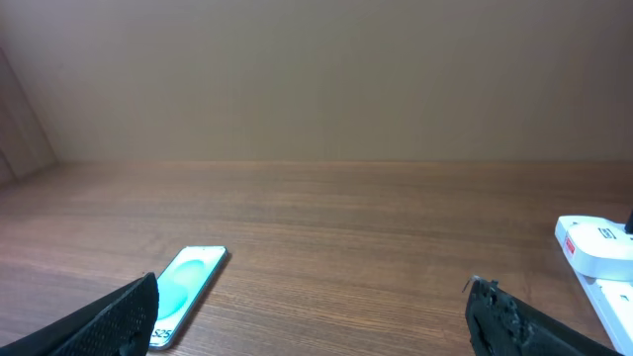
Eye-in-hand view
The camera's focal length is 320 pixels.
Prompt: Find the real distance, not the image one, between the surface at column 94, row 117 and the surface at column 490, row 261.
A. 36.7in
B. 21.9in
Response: A.

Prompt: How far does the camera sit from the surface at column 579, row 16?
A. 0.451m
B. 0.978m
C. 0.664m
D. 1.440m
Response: A.

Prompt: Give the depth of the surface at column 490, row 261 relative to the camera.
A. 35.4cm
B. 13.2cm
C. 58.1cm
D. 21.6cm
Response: A.

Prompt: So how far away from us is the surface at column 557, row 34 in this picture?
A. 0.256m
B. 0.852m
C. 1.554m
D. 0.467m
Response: D.

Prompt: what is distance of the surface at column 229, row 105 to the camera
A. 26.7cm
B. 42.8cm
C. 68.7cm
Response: C.

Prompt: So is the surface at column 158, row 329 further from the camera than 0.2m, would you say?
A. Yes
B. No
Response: A.

